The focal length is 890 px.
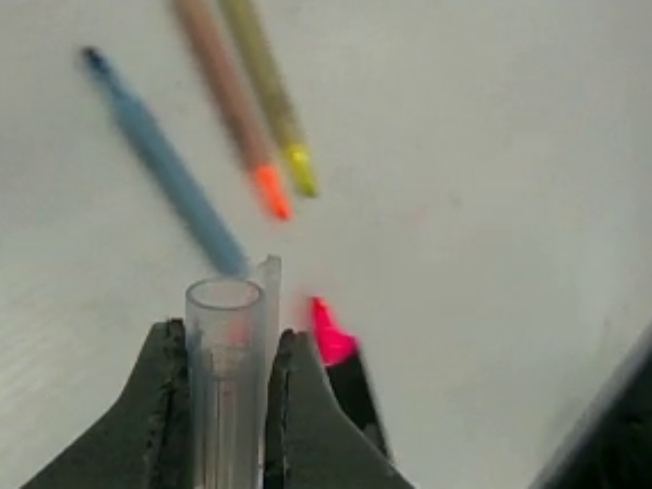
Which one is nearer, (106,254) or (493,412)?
(106,254)

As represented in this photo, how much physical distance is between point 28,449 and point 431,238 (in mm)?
226

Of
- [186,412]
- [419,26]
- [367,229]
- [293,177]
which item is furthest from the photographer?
[419,26]

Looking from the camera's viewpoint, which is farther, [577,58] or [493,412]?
[577,58]

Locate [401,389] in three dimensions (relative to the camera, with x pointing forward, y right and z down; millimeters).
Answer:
(424, 35, 68)

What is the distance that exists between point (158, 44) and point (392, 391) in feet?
0.630

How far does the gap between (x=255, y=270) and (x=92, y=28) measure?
0.114 metres

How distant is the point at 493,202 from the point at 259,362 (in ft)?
1.189

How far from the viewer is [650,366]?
58.6 cm

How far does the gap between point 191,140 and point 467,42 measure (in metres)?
0.199

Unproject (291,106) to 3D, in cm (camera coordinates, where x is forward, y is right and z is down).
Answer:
(38.3, -1.5, -6.0)

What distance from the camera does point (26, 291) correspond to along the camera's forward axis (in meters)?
0.293

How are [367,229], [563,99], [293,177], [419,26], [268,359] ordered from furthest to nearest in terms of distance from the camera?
[563,99] > [419,26] > [367,229] > [293,177] > [268,359]

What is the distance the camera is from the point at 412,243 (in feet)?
1.432

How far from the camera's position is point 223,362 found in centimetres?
13.5

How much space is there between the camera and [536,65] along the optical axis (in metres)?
0.528

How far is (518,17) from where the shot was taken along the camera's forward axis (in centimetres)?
51.6

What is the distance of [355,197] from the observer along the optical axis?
408mm

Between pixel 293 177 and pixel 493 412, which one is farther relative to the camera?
pixel 493 412

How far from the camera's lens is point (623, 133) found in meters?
0.601

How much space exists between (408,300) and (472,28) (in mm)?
159

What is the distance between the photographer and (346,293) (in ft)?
1.316

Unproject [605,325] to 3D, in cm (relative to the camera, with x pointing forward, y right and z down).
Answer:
(56.6, 17.5, 5.1)
